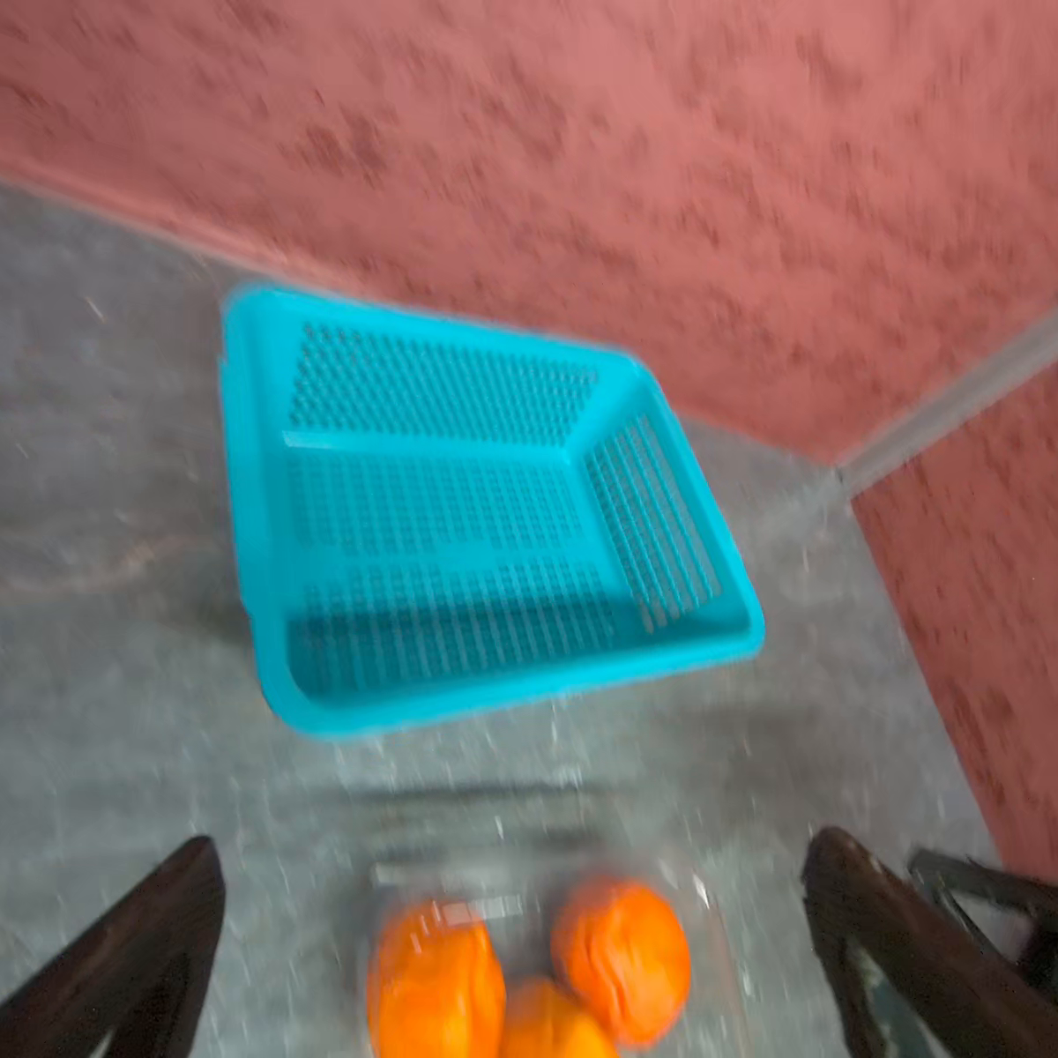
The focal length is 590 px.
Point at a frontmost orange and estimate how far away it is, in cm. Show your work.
Pixel: (436, 979)
Endpoints: (368, 979), (502, 979)
Apparent span = 502 - 368 = 134 px
Actual span ≈ 6.4 cm
Depth = focal length · actual span / apparent span = 590 · 6.4 / 134 = 28.2 cm
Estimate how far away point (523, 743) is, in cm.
42.2
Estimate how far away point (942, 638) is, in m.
0.751
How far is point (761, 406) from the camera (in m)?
0.765
